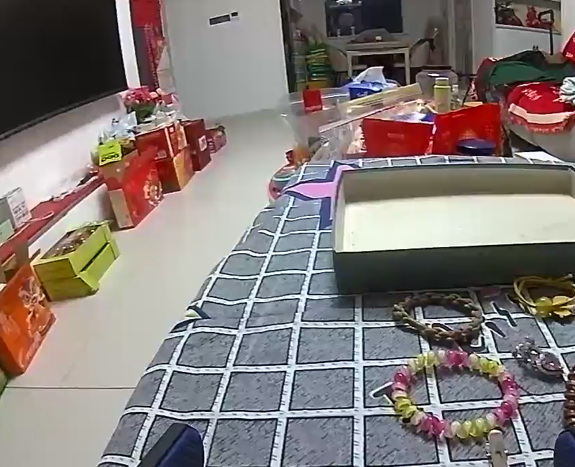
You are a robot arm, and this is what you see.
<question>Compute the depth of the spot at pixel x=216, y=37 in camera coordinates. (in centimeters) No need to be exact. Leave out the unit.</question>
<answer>459</answer>
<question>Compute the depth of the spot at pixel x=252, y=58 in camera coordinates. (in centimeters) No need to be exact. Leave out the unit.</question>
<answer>470</answer>
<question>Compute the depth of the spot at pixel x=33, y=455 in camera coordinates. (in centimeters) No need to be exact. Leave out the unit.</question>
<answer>90</answer>
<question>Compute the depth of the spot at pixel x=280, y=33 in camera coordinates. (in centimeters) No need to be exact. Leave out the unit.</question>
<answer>459</answer>
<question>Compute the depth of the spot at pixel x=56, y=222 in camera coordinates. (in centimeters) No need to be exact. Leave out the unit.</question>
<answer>178</answer>
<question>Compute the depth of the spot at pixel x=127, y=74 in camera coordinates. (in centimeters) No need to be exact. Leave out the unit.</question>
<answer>305</answer>
